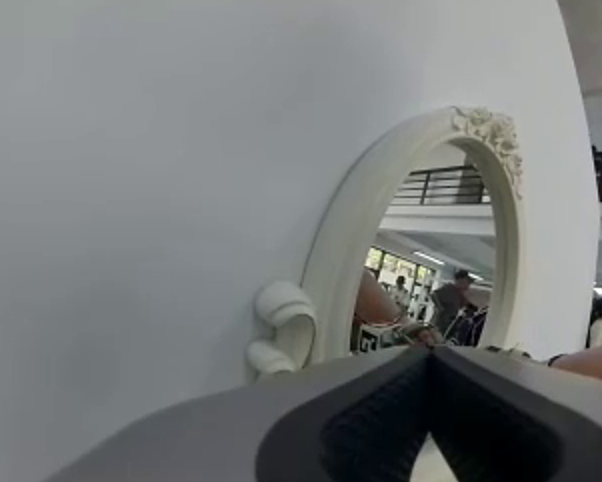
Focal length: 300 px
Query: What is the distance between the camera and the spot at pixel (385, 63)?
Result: Approximately 0.380 meters.
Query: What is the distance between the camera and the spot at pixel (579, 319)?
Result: Approximately 1.075 meters.
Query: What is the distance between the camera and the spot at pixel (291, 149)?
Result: Approximately 0.342 meters.
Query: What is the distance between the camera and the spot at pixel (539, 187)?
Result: Approximately 0.680 meters.
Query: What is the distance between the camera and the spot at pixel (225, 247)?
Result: Approximately 0.326 meters.
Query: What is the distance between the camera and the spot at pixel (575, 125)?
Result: Approximately 0.941 meters.
